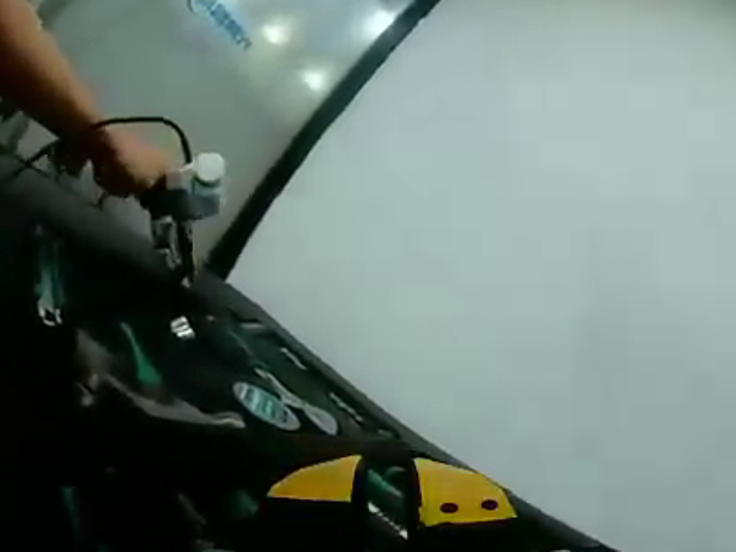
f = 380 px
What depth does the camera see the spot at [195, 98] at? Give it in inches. Approx. 31.2in.
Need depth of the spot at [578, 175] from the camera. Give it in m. Approx. 0.646m.
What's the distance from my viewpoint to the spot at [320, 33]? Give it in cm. Approx. 94.0cm.
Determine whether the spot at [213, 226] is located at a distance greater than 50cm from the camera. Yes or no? Yes.
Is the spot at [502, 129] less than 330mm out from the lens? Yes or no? No.
